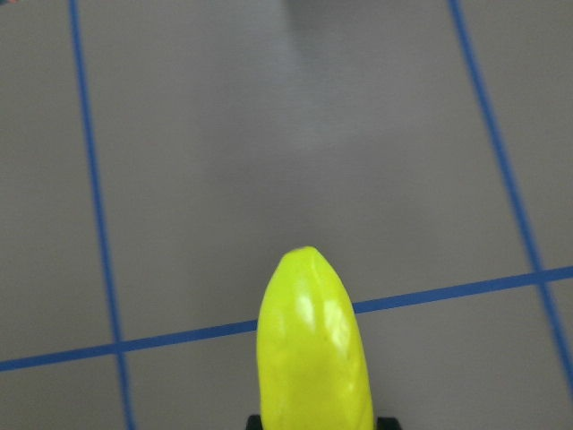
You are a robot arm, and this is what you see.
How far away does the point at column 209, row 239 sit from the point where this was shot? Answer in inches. Roughly 16.3 inches
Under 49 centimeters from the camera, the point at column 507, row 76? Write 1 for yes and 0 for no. 1
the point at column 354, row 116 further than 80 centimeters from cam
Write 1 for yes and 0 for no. 0
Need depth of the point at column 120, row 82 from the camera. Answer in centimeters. Roughly 44.6 centimeters
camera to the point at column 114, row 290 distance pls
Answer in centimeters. Roughly 43.3 centimeters
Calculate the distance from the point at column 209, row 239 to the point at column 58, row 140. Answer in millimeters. Roughly 212 millimeters
